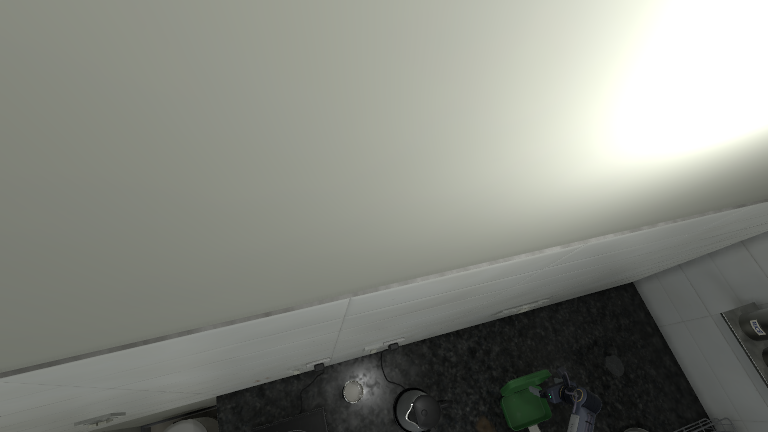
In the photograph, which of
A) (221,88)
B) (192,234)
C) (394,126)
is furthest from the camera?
(192,234)

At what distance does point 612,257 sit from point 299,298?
2.681ft

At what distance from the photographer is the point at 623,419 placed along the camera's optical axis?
1.704 m

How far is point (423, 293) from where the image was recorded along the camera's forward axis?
678 mm

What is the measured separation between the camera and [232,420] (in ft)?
4.788

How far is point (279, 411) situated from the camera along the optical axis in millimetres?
1499

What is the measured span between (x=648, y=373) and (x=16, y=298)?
234.8 cm

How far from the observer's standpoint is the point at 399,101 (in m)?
0.198

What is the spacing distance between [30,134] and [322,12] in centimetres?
13.5

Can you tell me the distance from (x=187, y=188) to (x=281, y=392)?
1550 millimetres

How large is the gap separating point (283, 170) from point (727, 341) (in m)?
2.227

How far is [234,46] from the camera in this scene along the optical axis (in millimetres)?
144

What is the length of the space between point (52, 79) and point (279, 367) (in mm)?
1165

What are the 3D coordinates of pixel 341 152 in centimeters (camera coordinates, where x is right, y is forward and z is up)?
(-2.6, 22.6, 4.0)

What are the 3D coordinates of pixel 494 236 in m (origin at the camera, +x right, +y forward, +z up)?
(0.149, 0.489, -0.028)

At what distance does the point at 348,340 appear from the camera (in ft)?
3.301

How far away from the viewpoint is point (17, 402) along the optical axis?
0.585 metres

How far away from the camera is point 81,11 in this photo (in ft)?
0.389

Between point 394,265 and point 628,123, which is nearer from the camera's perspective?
point 628,123

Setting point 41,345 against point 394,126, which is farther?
point 41,345

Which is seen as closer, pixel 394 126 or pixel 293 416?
pixel 394 126

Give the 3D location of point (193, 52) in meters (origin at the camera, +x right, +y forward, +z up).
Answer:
(-0.074, 0.142, 0.064)

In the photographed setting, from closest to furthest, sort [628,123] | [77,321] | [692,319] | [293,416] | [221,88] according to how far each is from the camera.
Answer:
1. [221,88]
2. [628,123]
3. [77,321]
4. [293,416]
5. [692,319]
